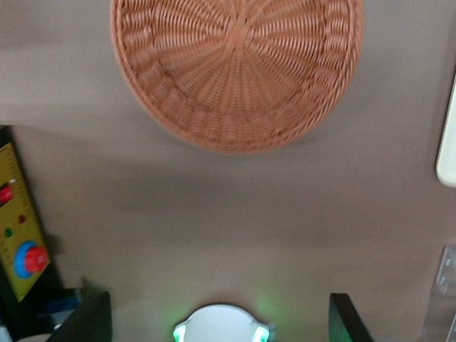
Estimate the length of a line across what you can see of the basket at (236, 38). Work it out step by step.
True span ≈ 28.9 cm
Opposite edges: (115, 49), (359, 49)
Span in pixels = 359 - 115 = 244 px
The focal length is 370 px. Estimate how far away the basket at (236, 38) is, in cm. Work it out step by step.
Depth = focal length * true span / span in pixels = 370 * 28.9 / 244 = 43.8 cm
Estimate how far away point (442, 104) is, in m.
0.518
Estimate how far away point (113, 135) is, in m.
0.554
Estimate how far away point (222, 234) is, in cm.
63.7
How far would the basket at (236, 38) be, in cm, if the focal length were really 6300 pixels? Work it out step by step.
Depth = focal length * true span / span in pixels = 6300 * 28.9 / 244 = 746.2 cm
